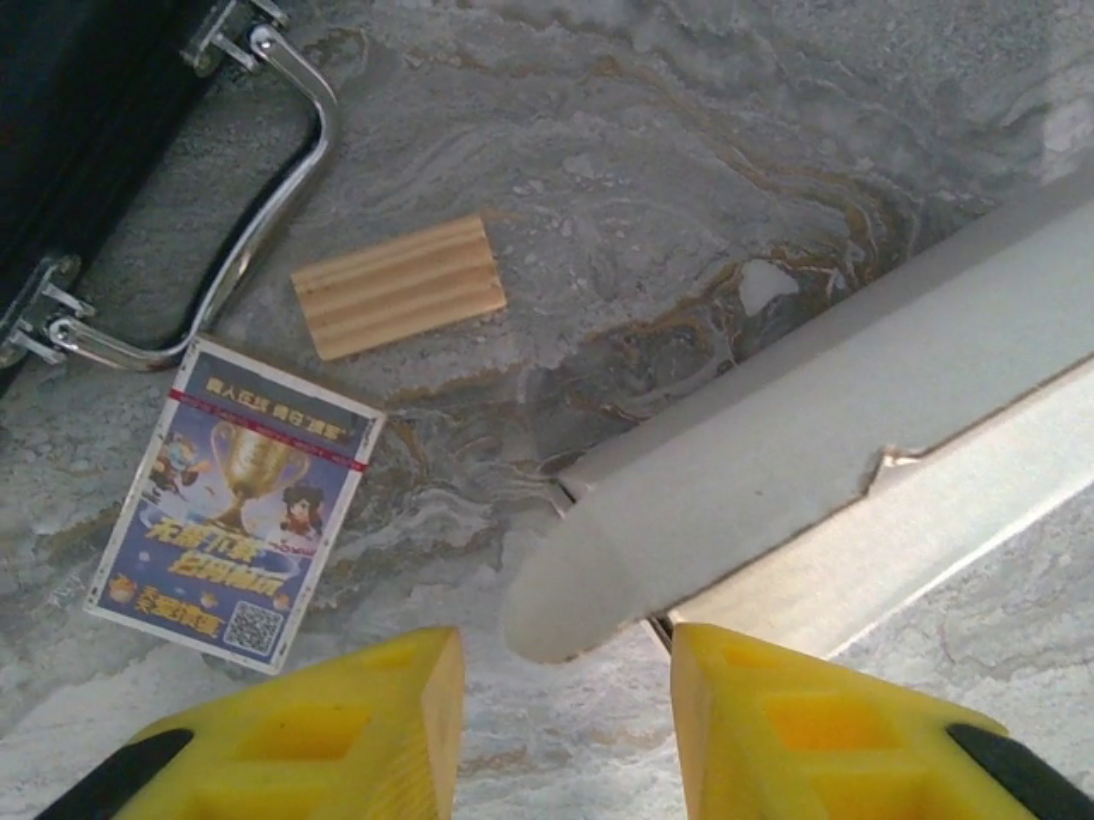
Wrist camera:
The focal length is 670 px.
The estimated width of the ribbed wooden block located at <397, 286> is 2.9 centimeters.
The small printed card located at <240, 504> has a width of 6.0 centimeters.
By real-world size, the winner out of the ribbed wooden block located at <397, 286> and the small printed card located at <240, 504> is the small printed card.
